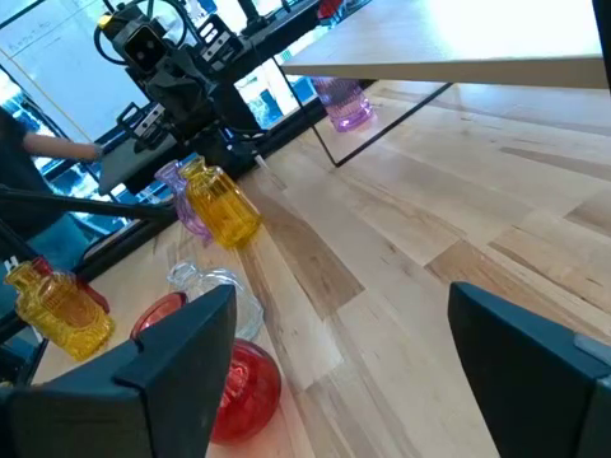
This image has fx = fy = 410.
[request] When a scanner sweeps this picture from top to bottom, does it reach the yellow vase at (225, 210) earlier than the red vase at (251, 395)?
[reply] yes
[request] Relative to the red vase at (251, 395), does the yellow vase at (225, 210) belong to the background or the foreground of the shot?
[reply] the background
